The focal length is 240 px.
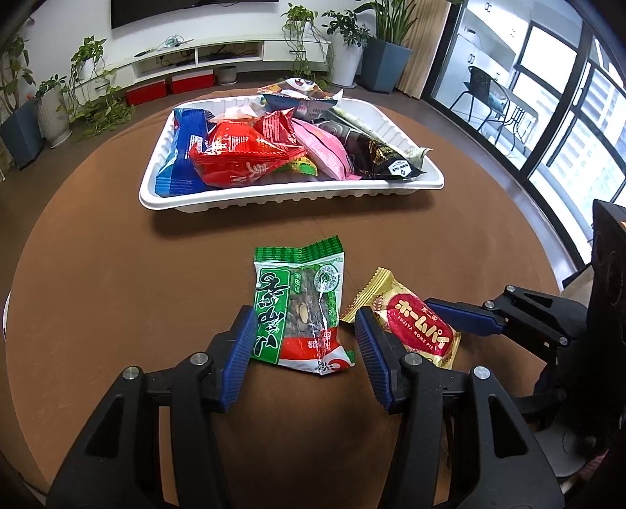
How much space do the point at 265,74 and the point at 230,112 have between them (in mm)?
2309

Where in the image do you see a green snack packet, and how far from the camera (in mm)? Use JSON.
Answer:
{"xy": [299, 305], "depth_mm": 137}

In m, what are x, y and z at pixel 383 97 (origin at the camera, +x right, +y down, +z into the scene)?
(0.794, -1.594, 2.053)

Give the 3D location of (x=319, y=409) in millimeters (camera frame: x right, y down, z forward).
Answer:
(7, 92, 118)

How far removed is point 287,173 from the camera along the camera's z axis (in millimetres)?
184

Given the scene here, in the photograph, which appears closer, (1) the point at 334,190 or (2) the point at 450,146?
(1) the point at 334,190

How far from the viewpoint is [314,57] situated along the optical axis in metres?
1.70

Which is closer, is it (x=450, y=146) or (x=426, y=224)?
(x=426, y=224)

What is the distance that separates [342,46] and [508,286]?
245.1 cm

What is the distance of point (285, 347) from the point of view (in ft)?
0.41

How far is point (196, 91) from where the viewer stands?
158.8 centimetres

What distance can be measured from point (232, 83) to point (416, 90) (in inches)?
80.04

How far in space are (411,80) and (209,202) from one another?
3.00 meters

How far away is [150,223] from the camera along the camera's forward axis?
17.6cm

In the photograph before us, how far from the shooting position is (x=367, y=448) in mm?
105

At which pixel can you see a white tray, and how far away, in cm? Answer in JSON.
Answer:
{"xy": [274, 191], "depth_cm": 17.2}

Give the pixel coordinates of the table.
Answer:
(98,274)

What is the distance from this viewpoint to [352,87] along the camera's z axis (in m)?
2.04

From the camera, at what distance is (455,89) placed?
2.04 meters

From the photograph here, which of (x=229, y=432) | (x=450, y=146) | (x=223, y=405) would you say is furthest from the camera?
(x=450, y=146)
